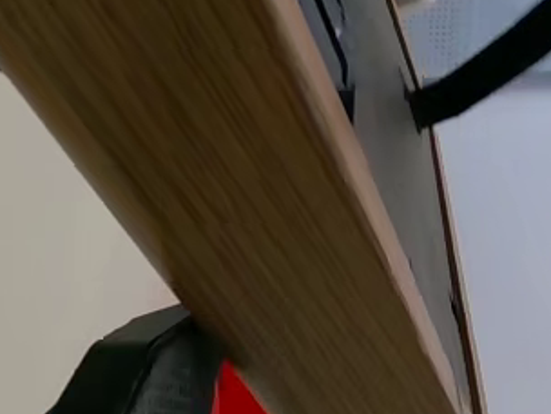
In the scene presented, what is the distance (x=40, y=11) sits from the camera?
69 millimetres

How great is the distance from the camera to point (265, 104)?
72mm

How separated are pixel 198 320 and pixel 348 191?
2.5 cm

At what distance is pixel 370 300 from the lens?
3.45 inches

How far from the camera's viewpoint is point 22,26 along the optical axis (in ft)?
0.229

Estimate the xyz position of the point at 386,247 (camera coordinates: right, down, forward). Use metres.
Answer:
(0.013, 0.005, 0.084)

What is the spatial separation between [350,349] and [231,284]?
0.019 m

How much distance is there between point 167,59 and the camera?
0.070 m

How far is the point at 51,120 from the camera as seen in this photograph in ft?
0.243

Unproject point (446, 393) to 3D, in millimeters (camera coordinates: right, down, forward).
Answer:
(24, 26, 97)

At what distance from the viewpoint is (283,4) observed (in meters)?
0.069

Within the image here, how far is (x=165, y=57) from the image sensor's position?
7.0 cm

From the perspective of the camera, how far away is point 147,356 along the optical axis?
0.244 ft

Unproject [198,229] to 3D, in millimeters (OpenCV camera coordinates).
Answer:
(-8, 3, 80)
